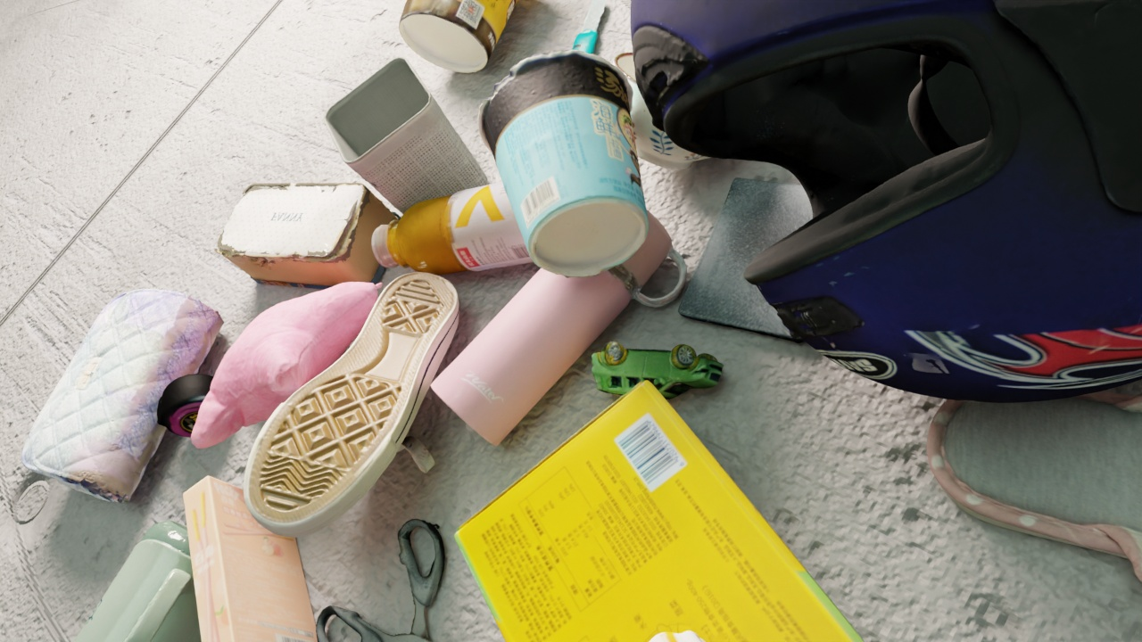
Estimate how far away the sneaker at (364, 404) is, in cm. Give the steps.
Opposite edges: (457, 293), (255, 519)
Physical size parallel to the image plane ≈ 22.7 cm
Apparent size = sqrt((457 - 255)^2 + (519 - 293)^2) = 303 px
Focal length ≈ 820 px
Depth = focal length * physical size / apparent size = 820 * 22.7 / 303 = 61.4 cm
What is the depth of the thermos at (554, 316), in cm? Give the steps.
Opposite edges: (654, 216), (460, 418)
Physical size parallel to the image plane ≈ 20.3 cm
Apparent size = sqrt((654 - 460)^2 + (418 - 216)^2) = 280 px
Depth = focal length * physical size / apparent size = 820 * 20.3 / 280 = 59.5 cm
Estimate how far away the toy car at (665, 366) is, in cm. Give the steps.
Opposite edges: (592, 368), (722, 373)
Physical size parallel to the image plane ≈ 8.8 cm
Apparent size = sqrt((722 - 592)^2 + (373 - 368)^2) = 130 px
Depth = focal length * physical size / apparent size = 820 * 8.8 / 130 = 55.5 cm
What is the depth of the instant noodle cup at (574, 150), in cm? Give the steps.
Opposite edges: (566, 51), (566, 277)
Physical size parallel to the image plane ≈ 15.1 cm
Apparent size = 277 - 51 = 226 px
Depth = focal length * physical size / apparent size = 820 * 15.1 / 226 = 54.8 cm
